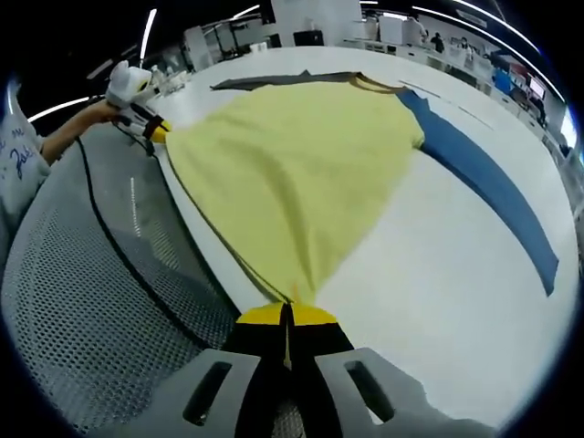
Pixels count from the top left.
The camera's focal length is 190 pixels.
Input: Check whether the distance from the camera to the spot at (370, 330) is below 0.2 metres.
Output: yep
Input: Check whether the distance from the camera to the spot at (379, 97) is below 0.2 metres.
Output: nope
Input: Check whether the distance from the camera to the spot at (190, 210) is below 0.1 metres.
Output: nope
Input: Check whether the distance from the camera to the spot at (340, 92) is below 0.4 metres.
Output: yep
Input: Check whether the distance from the camera to the spot at (408, 161) is below 0.08 metres.
Output: nope
Input: Check whether the distance from the camera to the spot at (262, 93) is below 0.16 metres.
Output: nope
Input: Please determine how far apart the spot at (370, 330) and the spot at (379, 97) are. I need it in meters. Roughly is fine.
Output: ~0.36 metres
Input: Tell me the distance between the spot at (303, 320) and the spot at (190, 210). I need it in meters. Roughly is fine.
Output: ~0.17 metres
